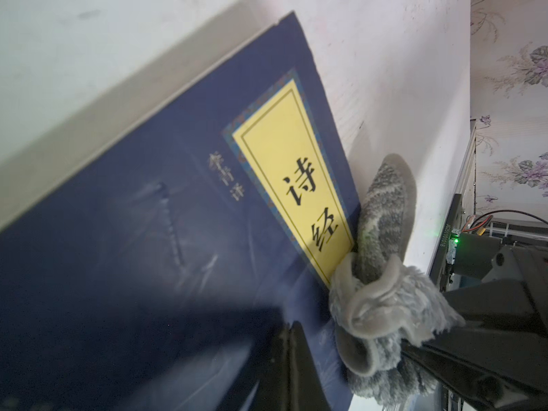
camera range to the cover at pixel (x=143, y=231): 59 millimeters
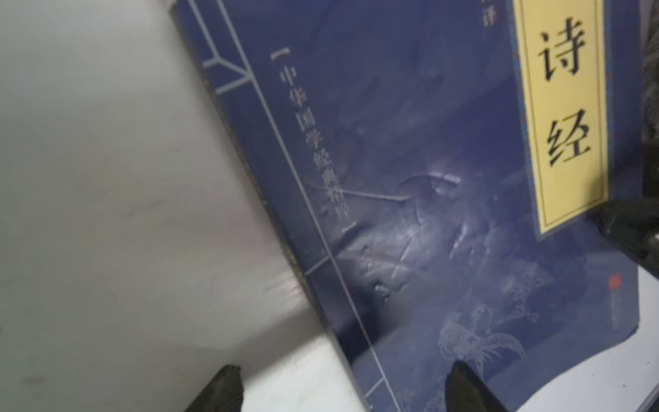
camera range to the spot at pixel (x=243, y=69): 75 millimeters
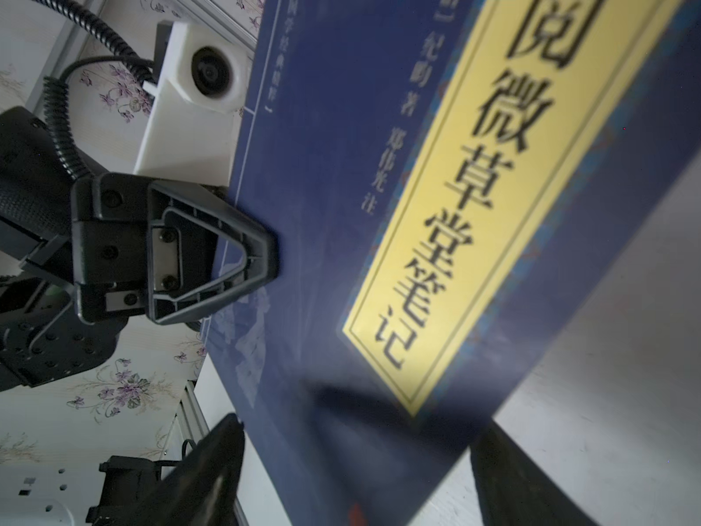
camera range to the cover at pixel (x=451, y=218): 63 millimeters
